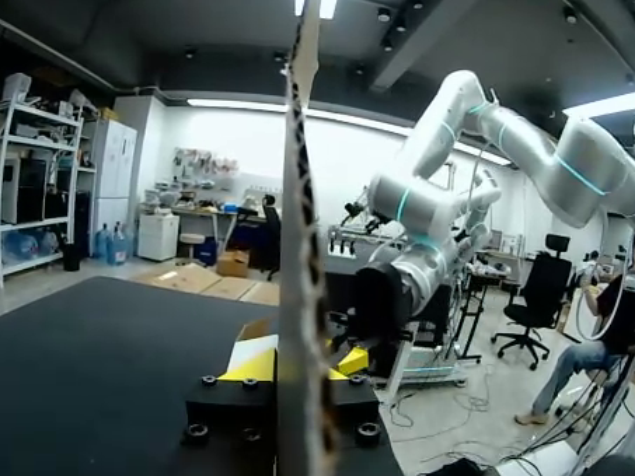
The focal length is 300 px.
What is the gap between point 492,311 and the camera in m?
3.631

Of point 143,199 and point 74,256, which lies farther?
point 143,199

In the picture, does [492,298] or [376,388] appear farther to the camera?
[492,298]

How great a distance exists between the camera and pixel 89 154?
294.8cm

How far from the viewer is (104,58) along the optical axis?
2.686 meters

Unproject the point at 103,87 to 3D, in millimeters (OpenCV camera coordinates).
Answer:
(-3412, -2540, 3437)

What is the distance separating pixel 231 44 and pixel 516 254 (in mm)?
6596

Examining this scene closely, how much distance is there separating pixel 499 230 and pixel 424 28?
487.6cm

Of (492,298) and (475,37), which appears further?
(492,298)

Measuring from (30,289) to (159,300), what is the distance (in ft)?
8.276

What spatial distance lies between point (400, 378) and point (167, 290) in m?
1.313

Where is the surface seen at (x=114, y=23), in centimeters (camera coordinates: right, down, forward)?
(-266.8, -304.8, 253.1)

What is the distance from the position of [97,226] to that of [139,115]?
203.7 centimetres

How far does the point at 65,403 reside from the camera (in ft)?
0.690

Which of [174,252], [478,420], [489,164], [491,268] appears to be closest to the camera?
[478,420]

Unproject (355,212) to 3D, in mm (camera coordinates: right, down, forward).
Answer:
(275, -188, 2131)

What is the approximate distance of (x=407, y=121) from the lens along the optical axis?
14.894 ft

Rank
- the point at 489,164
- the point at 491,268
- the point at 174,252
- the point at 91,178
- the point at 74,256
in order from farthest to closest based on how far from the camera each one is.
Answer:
1. the point at 489,164
2. the point at 174,252
3. the point at 91,178
4. the point at 74,256
5. the point at 491,268

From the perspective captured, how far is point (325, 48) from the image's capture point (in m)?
3.669

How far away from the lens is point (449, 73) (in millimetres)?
3712

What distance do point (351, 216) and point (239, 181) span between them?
3159 mm

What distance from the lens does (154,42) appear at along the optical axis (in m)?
3.370

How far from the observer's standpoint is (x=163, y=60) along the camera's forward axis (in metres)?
3.954
